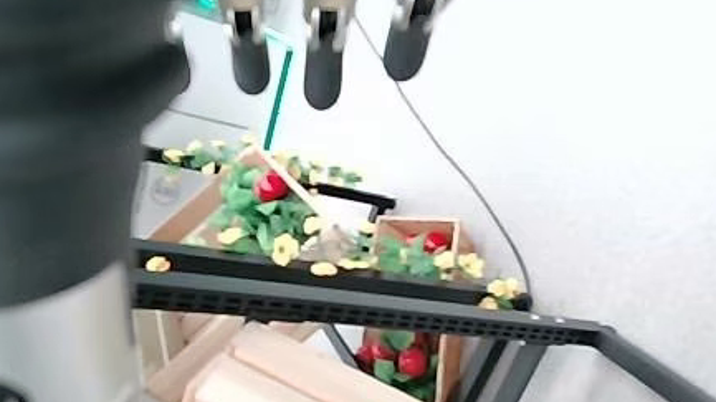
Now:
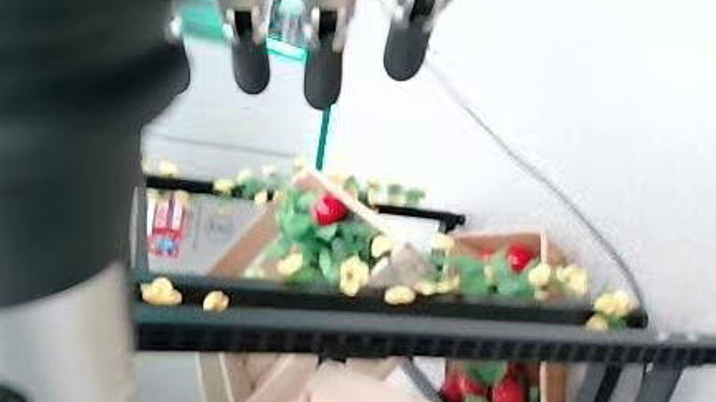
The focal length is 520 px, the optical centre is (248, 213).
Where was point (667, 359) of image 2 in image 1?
[536, 336]
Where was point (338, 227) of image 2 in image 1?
[277, 204]
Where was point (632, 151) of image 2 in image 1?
[538, 156]
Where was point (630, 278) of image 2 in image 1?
[522, 268]
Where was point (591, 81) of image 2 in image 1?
[512, 90]
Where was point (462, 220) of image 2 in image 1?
[392, 205]
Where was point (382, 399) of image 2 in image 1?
[295, 355]
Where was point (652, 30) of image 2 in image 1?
[567, 50]
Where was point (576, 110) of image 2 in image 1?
[497, 114]
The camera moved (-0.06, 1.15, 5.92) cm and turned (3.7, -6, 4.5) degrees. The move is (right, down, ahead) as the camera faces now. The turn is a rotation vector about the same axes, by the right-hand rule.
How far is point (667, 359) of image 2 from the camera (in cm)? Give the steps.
Same point in image 1: (536, 336)
Lens distortion: small
With the camera's turn undone = (536, 336) rotated by (-3.7, 6, -4.5) degrees = (629, 355)
Disparity in x = 629 - 667 = -38 px
Pixels from centre = 629 - 248 = 381 px
Depth = (focal length * move right - pixels from centre * move ahead) / disparity = (520 * (-0.06) - 381 * 5.92) / (-38) = (-31.2 - 2255.52) / (-38) = -2286.72 / (-38) = 60.2 cm
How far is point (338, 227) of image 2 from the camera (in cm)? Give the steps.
Same point in image 1: (277, 204)
Lens distortion: small
With the camera's turn undone = (277, 204) rotated by (-3.7, 6, -4.5) degrees = (333, 233)
Disparity in y = 233 - 227 = 6 px, too small to triangulate
Depth: about 84.8 cm
